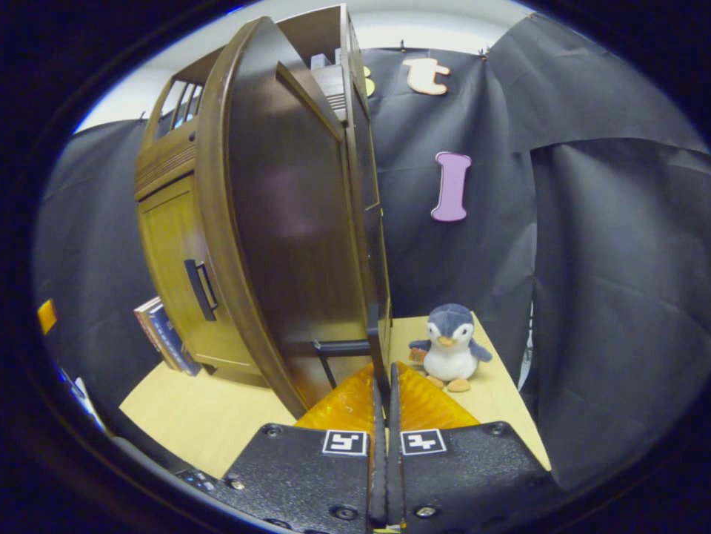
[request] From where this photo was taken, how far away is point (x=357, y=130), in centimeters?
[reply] 32 centimeters
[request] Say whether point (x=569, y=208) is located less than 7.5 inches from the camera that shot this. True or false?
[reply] false
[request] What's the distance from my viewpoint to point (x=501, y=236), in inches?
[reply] 31 inches
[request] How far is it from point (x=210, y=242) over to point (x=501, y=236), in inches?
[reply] 38 inches
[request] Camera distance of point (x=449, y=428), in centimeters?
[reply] 6 centimeters
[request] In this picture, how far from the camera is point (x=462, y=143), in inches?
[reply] 28 inches
